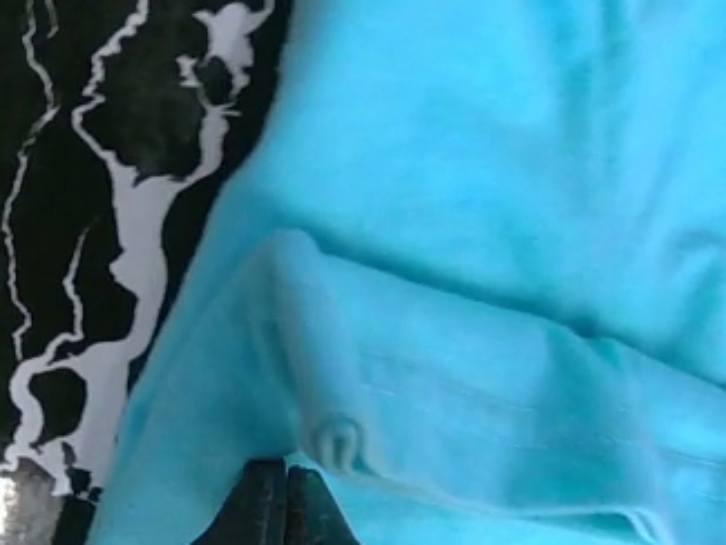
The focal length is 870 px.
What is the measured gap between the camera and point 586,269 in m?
0.166

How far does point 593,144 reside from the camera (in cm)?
16.0

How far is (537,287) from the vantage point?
0.531ft

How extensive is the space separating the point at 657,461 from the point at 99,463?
0.333 ft

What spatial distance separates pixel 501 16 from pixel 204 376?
0.072m

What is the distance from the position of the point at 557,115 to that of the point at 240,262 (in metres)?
0.061

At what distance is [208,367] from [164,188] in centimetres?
2.9

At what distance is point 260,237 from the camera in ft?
0.438

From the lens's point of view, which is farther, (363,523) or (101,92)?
(363,523)

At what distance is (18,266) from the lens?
132 mm

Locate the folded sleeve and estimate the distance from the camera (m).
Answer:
[454,394], 0.146 m

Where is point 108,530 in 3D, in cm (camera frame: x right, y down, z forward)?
(-4.3, 4.4, 14.1)

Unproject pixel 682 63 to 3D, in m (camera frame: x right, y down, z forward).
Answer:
(0.057, -0.037, 0.164)

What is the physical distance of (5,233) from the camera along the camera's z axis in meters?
0.130

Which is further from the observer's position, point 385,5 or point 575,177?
point 575,177

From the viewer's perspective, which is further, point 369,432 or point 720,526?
point 720,526

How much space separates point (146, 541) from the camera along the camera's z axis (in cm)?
14.3

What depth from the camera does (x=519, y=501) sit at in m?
0.147
